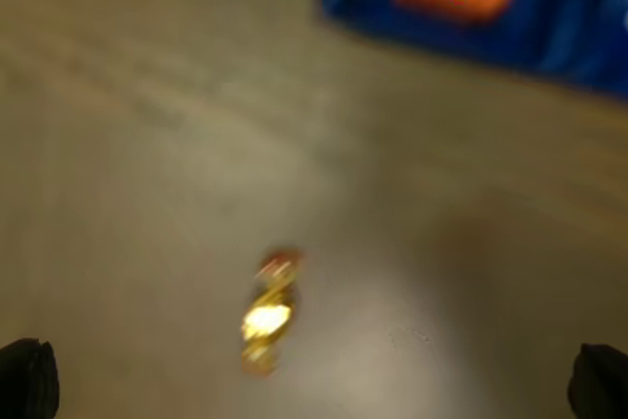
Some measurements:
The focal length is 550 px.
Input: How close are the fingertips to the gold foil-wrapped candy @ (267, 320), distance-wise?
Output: 17.3 cm
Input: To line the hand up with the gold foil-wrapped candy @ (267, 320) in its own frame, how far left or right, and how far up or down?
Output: left by 2.8 cm and down by 11.3 cm
